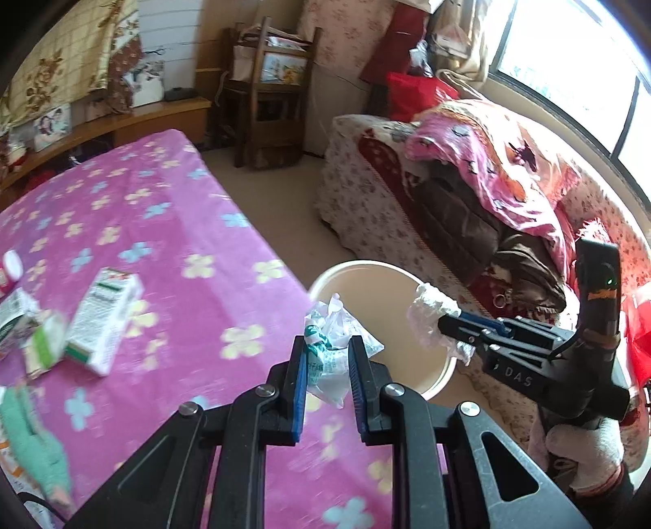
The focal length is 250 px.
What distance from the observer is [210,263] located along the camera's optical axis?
10.38 inches

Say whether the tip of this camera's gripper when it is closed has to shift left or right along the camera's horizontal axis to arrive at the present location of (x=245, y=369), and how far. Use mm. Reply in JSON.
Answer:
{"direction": "left", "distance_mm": 69}

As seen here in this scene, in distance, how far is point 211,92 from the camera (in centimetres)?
112.0

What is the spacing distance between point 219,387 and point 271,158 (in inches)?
53.79

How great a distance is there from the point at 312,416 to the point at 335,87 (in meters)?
1.635

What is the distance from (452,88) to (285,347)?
1.090 metres

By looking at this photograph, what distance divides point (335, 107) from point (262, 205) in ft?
2.745

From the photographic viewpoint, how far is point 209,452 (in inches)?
2.24

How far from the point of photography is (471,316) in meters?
0.187

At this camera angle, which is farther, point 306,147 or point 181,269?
point 306,147

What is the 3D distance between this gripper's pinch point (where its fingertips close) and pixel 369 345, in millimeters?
25

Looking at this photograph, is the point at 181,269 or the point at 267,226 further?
the point at 267,226

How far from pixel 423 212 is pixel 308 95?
1.125 meters

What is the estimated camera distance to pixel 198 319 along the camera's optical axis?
21.7 cm

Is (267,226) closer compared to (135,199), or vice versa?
(135,199)

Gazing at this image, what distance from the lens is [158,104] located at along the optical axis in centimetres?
88.6

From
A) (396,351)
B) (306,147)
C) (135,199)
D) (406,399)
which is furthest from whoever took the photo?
(306,147)

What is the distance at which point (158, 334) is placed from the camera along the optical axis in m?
0.194

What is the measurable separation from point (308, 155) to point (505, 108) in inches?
49.63

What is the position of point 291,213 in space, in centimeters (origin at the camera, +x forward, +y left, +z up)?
(109.2, 15.2, 29.9)

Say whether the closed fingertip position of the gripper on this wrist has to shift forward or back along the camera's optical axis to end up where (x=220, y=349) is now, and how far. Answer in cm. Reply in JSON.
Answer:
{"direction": "forward", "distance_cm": 7.4}

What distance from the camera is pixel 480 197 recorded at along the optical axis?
0.525 metres

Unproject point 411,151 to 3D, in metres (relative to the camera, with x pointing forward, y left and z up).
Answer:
(0.554, -0.221, 0.329)

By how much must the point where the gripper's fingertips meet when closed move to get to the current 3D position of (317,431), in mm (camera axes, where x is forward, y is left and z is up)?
(48, 6, -89)

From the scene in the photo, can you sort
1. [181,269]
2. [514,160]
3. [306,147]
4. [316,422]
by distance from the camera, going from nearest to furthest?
1. [316,422]
2. [181,269]
3. [514,160]
4. [306,147]

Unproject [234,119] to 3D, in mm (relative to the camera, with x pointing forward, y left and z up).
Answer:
(1261, 564, 1007)

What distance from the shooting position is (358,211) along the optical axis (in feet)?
2.786
